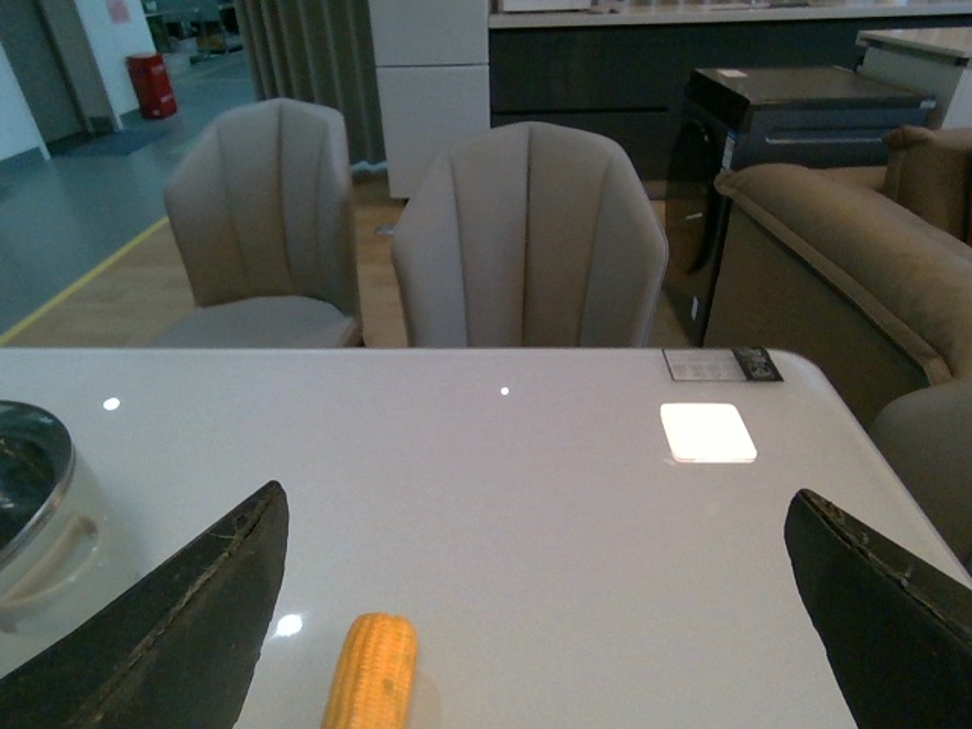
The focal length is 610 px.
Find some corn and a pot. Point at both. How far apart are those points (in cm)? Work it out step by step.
Corn: at (369, 697), depth: about 36.2 cm
Pot: at (66, 562), depth: about 38.0 cm
Offset across the image: about 21.1 cm
Depth offset = 38.0 - 36.2 = 1.8 cm
Distance = sqrt(offset across the image^2 + depth offset^2) = sqrt(21.1^2 + 1.8^2) = 21.2 cm
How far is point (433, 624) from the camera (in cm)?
46.2
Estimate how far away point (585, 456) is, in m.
0.645
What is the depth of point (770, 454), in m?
0.644
